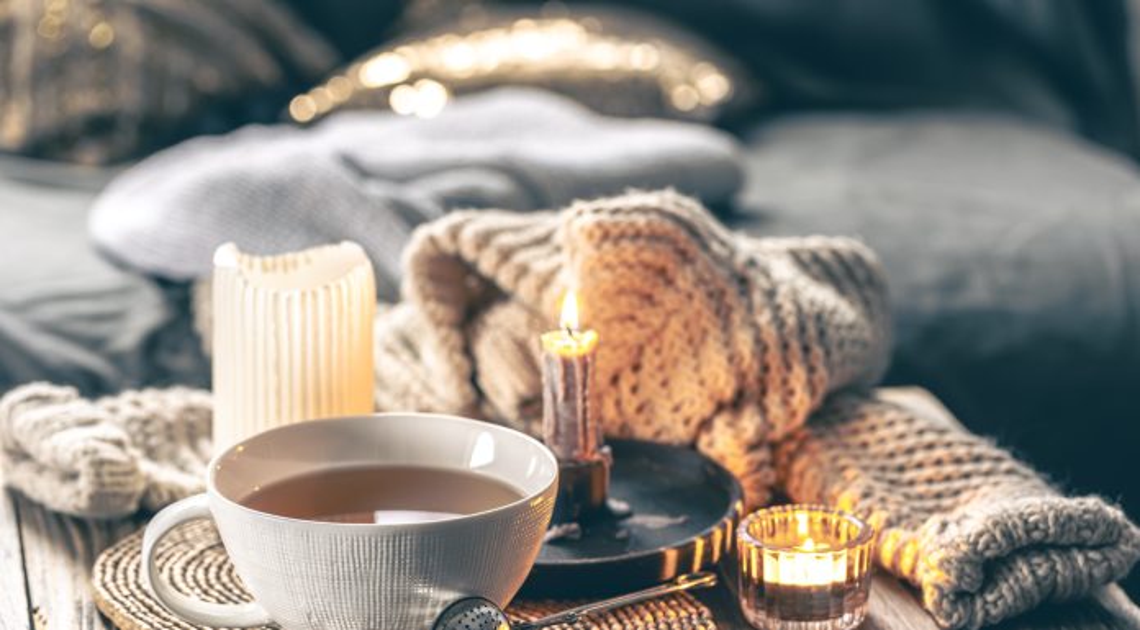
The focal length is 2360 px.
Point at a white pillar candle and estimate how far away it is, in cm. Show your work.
Location: (290, 337)
Edge pixels: (220, 450), (338, 244)
Size in the image = √((338 - 220)² + (450 - 244)²) = 237 px
True size ≈ 8.9 cm
Depth = focal length × true size / size in the image = 2360 × 8.9 / 237 = 88.6 cm
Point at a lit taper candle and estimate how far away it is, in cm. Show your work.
Location: (574, 418)
Edge pixels: (567, 293), (582, 519)
Size in the image = √((582 - 567)² + (519 - 293)²) = 226 px
True size ≈ 8.2 cm
Depth = focal length × true size / size in the image = 2360 × 8.2 / 226 = 85.6 cm
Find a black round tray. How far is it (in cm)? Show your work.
Location: (654, 527)
Edge pixels: (529, 596), (729, 473)
Size in the image = √((729 - 529)² + (596 - 473)²) = 235 px
True size ≈ 8.5 cm
Depth = focal length × true size / size in the image = 2360 × 8.5 / 235 = 85.4 cm
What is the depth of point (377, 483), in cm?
80.7
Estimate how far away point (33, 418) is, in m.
0.915
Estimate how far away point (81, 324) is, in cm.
122.4
